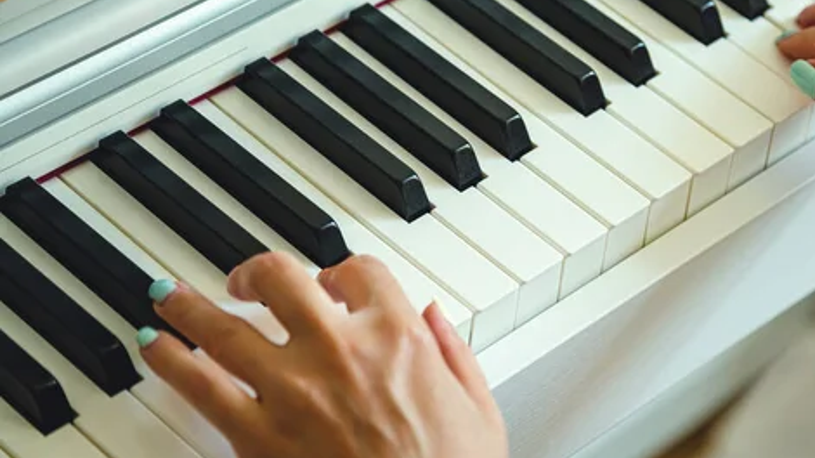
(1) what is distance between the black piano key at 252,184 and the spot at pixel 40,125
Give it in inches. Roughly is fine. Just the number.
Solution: 3
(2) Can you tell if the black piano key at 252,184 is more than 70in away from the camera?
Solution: No.
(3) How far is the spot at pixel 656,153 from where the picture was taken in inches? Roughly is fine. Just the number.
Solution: 41
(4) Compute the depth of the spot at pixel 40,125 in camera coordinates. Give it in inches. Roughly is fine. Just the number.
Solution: 39
